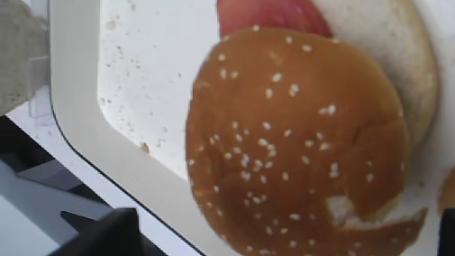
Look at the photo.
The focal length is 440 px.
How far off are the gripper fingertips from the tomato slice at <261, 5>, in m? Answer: 0.083 meters
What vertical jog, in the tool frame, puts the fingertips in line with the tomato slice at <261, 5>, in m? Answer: 0.055 meters up
